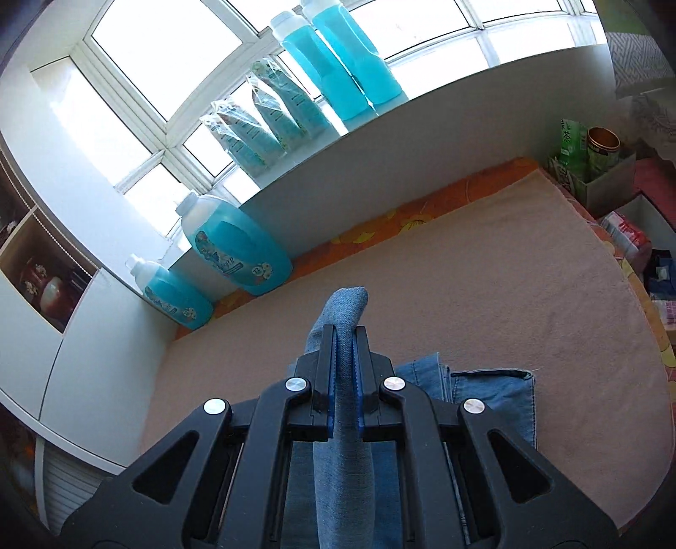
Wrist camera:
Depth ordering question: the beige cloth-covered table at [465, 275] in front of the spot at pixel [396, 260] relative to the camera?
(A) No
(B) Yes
(B) Yes
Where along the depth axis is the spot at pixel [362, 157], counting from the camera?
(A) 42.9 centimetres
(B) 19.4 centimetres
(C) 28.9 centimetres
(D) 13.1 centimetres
(A) 42.9 centimetres
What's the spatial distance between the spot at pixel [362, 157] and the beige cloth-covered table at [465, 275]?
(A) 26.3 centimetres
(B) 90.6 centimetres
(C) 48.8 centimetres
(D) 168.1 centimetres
(A) 26.3 centimetres
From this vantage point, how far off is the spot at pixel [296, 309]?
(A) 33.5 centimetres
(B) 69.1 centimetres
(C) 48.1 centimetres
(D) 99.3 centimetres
(C) 48.1 centimetres
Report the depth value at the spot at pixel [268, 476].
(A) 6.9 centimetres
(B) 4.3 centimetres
(B) 4.3 centimetres
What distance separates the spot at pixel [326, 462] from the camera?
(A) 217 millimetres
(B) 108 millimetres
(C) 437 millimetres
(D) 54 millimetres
(B) 108 millimetres
